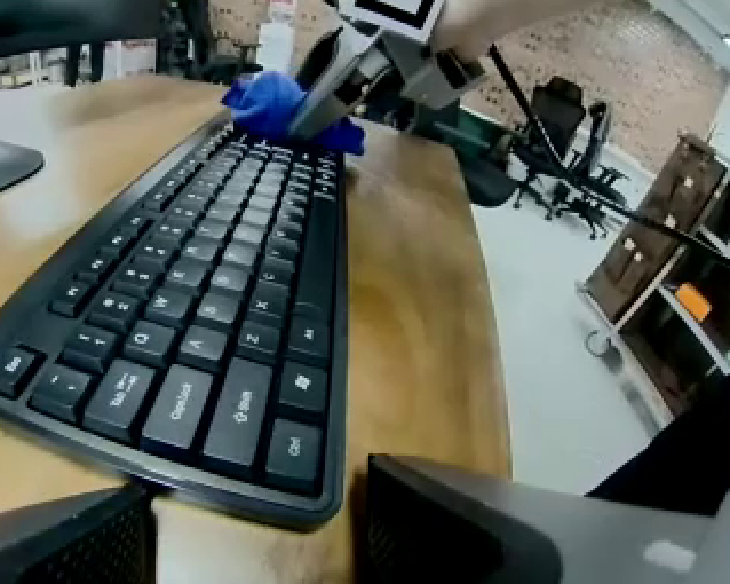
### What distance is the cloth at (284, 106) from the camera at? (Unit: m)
Approximately 0.275 m.

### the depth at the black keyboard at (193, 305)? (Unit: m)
Approximately 0.124 m.

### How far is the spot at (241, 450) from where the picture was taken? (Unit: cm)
Approximately 9.0 cm.

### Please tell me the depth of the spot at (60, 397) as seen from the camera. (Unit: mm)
Approximately 73 mm.

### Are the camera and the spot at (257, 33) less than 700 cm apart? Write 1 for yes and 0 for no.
1

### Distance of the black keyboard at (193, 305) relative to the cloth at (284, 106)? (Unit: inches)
Approximately 8.9 in.

